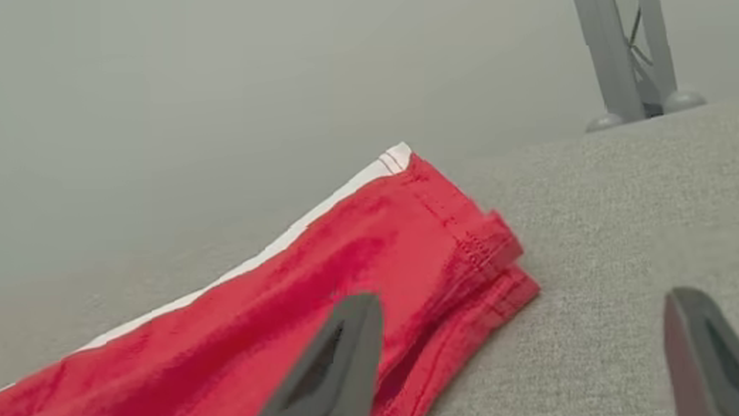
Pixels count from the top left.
[request] distance camera pixel (x=521, y=345)
I need it in cm. Round it.
[reply] That's 24cm.
[request] Estimate depth: pixel (x=457, y=227). I need it in cm. Round it.
[reply] Around 26cm.
[request] Quick one: depth of pixel (x=356, y=37)? I need it in cm. Round it.
[reply] It's about 65cm away.
